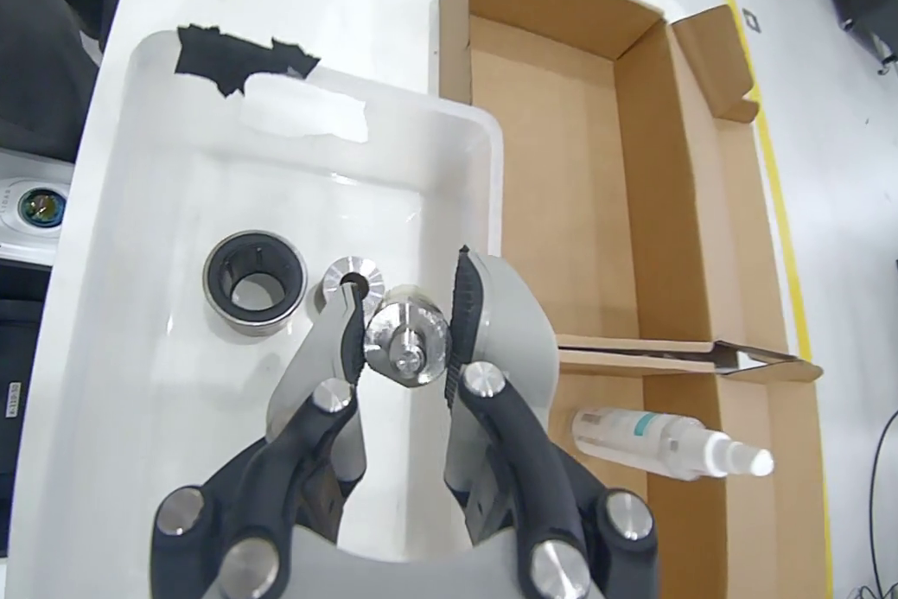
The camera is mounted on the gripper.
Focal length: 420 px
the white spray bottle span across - 4.0 centimeters
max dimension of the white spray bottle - 13.6 centimeters
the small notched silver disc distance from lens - 25.3 centimeters
